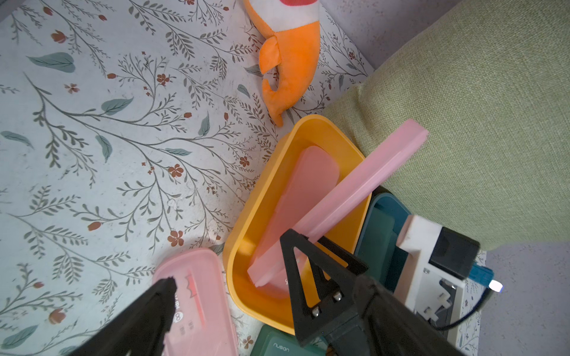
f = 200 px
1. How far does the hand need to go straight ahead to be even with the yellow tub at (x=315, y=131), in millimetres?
Around 221 mm to go.
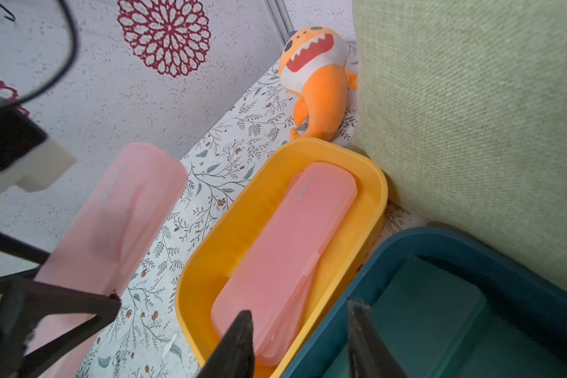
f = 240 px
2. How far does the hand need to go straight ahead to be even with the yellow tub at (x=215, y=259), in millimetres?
Around 171 mm to go.
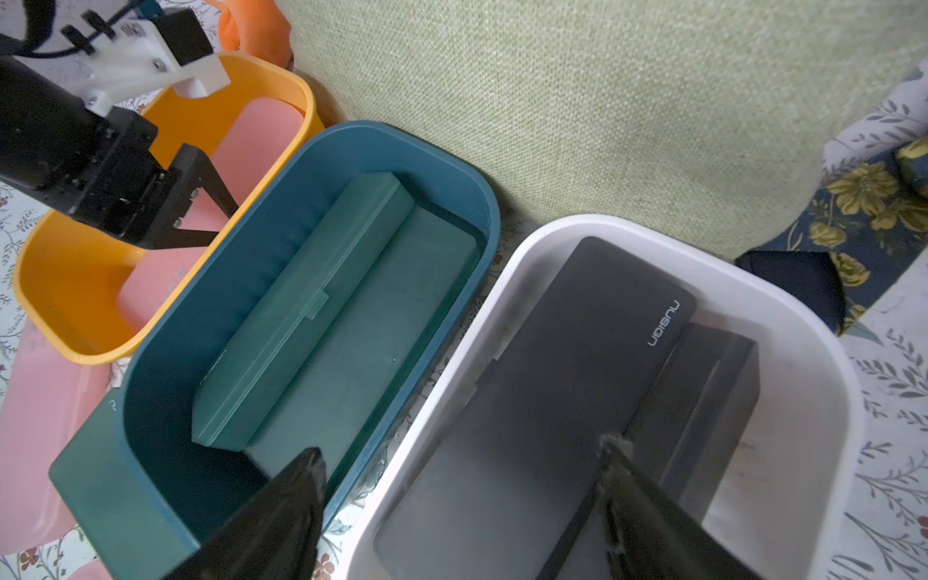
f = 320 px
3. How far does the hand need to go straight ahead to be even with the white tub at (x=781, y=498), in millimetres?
Around 33 mm to go.
